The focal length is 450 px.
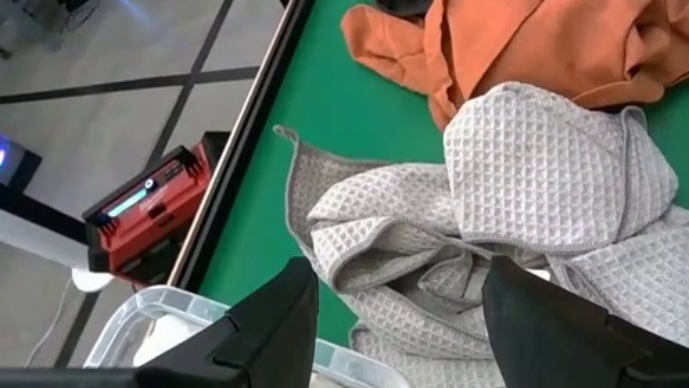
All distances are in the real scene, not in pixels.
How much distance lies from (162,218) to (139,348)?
1.05m

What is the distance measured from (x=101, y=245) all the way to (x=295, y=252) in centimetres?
106.4

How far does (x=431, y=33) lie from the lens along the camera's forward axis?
0.39 metres

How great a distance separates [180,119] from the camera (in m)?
2.10

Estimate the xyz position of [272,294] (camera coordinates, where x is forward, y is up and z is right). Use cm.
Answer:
(8.3, -1.9, -1.3)

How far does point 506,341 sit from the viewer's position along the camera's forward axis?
0.09 meters

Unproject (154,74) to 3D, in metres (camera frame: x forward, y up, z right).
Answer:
(2.391, 0.630, -0.997)

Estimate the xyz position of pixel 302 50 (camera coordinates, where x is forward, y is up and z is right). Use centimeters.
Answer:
(54.9, 17.4, -5.0)

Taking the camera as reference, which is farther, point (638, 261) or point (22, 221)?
point (22, 221)

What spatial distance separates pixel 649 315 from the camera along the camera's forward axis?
0.22m

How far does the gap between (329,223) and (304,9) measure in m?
0.35

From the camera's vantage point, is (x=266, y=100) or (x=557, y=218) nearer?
(x=557, y=218)

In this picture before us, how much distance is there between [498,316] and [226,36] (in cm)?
242.1

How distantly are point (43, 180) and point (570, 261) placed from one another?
8.761 feet

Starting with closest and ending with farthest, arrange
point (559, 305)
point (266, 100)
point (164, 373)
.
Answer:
point (164, 373) → point (559, 305) → point (266, 100)

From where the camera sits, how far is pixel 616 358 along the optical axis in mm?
59

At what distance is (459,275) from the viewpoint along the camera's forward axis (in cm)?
30.3

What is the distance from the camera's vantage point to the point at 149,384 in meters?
0.04

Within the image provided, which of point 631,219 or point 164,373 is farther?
point 631,219

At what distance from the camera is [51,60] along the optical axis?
300.1 centimetres

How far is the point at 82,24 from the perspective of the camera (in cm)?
308.1

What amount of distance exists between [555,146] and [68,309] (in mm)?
2035

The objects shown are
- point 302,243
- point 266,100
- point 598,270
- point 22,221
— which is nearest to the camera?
point 598,270
